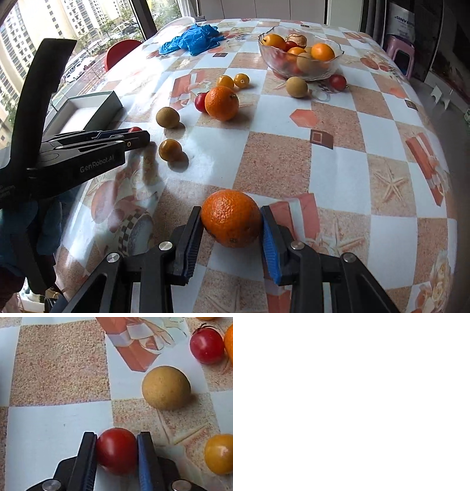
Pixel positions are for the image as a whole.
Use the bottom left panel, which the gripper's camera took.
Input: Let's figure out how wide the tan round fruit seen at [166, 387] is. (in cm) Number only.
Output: 2.7
